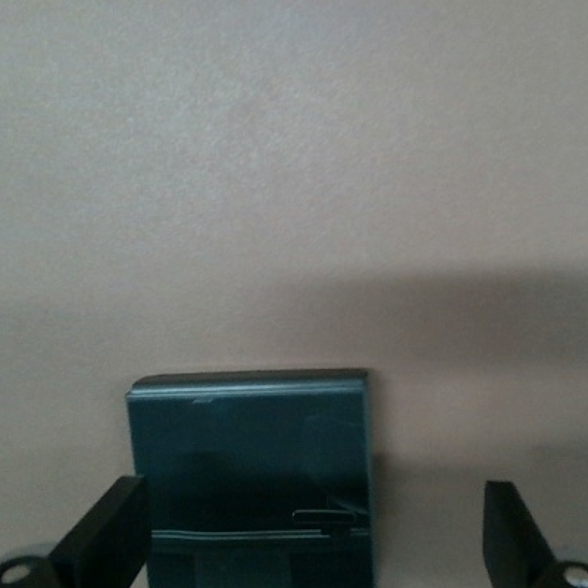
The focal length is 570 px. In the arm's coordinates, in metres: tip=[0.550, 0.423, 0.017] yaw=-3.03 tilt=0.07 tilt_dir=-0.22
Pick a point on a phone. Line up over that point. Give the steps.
Phone: at (260, 491)
Spot straight below the gripper: (322, 492)
Error right in the image ≈ -0.018 m
Error up in the image ≈ 0.000 m
Image right, in the arm's axes = (cos(yaw), sin(yaw)) = (cos(-3.03), sin(-3.03)) = (-0.994, -0.111)
Image up, in the arm's axes = (-sin(yaw), cos(yaw)) = (0.111, -0.994)
Move = error right × image right + error up × image up = -0.018 × (-0.994, -0.111) + 0.000 × (0.111, -0.994) = (0.018, 0.002) m
Goal = tip + move = (0.550, 0.423) + (0.018, 0.002) = (0.568, 0.425) m
Length of the move = √(0.018² + 0.002²) = 0.018 m
Lined up already (within 0.02 m)? 0.018 < 0.02, so yes
